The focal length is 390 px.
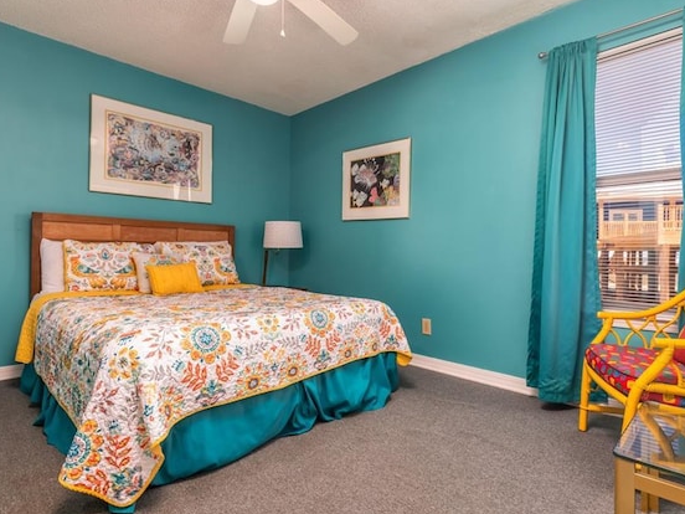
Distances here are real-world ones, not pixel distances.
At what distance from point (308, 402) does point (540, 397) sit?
1.44m

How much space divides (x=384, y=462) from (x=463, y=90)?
2647 millimetres

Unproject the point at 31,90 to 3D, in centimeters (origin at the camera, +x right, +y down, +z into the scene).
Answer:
(-229, -123, 301)

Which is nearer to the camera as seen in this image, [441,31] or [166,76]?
[441,31]

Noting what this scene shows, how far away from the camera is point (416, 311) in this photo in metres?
3.31

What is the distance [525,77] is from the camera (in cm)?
262

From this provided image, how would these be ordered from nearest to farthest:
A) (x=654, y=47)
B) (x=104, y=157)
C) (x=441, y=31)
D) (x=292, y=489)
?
(x=292, y=489) < (x=654, y=47) < (x=441, y=31) < (x=104, y=157)

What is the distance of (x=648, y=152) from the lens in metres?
2.13

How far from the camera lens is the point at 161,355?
154 centimetres

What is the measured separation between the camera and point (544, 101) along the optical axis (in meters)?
2.48

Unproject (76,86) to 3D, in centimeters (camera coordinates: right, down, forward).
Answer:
(-209, -134, 319)

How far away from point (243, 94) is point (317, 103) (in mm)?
756

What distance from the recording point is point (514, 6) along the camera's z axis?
8.08 feet

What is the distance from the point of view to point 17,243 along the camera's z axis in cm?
299

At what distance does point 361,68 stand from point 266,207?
1812 mm

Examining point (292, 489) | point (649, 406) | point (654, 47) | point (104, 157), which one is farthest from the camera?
point (104, 157)

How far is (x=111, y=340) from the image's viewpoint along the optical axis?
153 cm

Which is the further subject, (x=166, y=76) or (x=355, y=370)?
(x=166, y=76)

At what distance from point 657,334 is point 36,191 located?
419cm

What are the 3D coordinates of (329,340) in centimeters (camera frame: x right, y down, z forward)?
(-7, 47, 218)

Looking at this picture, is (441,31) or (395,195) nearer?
(441,31)

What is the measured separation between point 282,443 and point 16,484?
3.40 ft

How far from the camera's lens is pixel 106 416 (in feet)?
4.66
